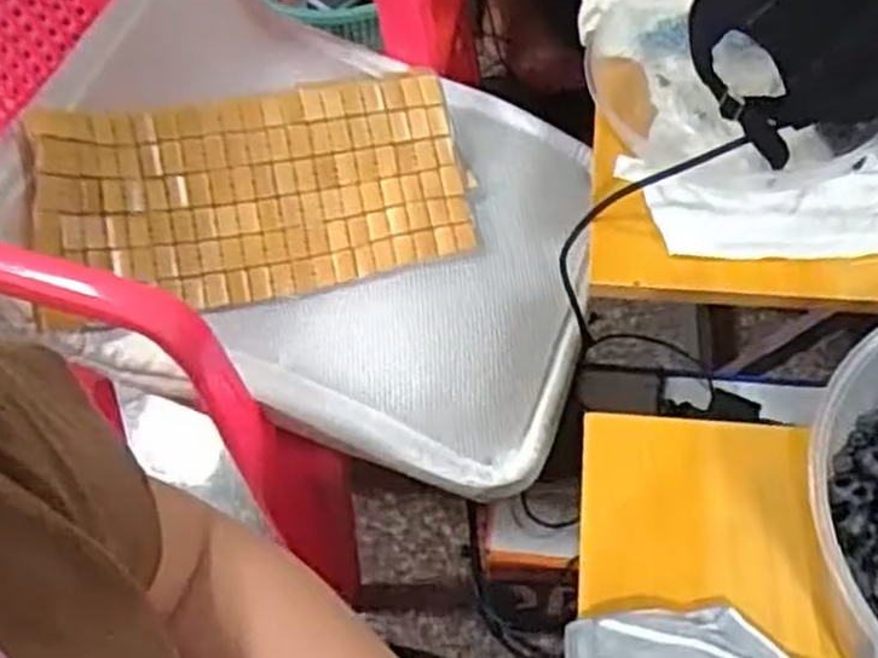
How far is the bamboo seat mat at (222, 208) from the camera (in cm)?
82.8
